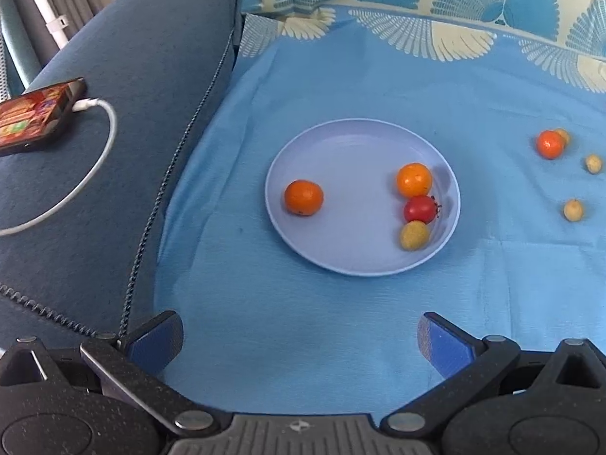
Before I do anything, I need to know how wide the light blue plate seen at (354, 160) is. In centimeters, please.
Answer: Around 19.2 centimeters
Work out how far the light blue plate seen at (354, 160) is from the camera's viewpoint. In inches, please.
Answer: Around 15.1 inches
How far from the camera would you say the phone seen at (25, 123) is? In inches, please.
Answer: Around 9.0 inches
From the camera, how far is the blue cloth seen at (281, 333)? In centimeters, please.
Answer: Around 29.8 centimeters
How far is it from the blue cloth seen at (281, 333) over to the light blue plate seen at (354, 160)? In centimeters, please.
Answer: Around 19.8 centimeters
